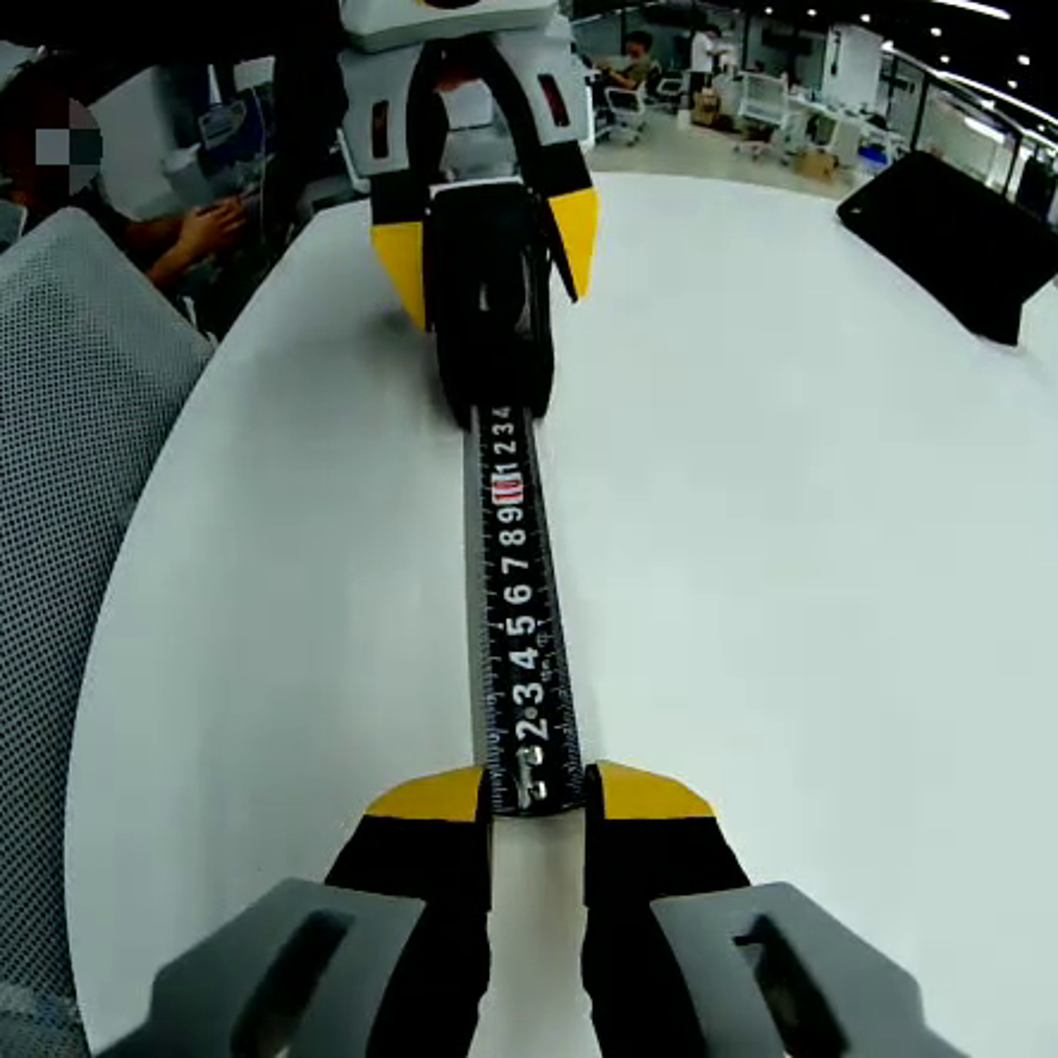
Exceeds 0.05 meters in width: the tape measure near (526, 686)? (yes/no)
no
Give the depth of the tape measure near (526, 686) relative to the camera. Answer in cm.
roughly 12.9 centimeters
